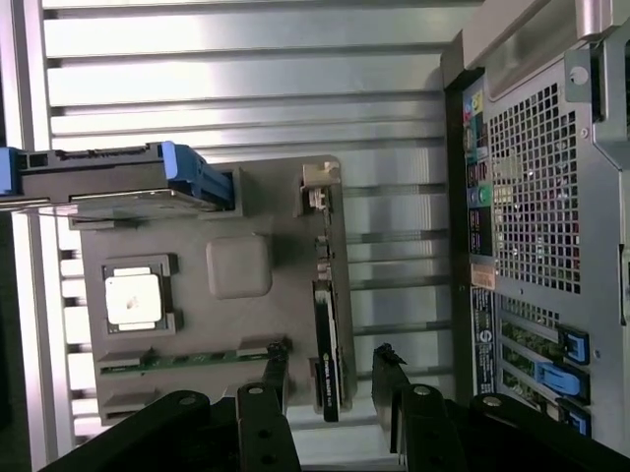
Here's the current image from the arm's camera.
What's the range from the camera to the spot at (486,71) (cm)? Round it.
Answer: 27 cm
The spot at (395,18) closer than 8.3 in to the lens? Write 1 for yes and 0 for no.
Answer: 0
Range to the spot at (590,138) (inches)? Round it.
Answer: 7 in
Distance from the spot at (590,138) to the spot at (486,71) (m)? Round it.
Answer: 0.12 m
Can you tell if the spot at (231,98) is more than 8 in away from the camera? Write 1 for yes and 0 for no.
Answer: 1
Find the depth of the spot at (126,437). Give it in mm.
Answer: 83 mm
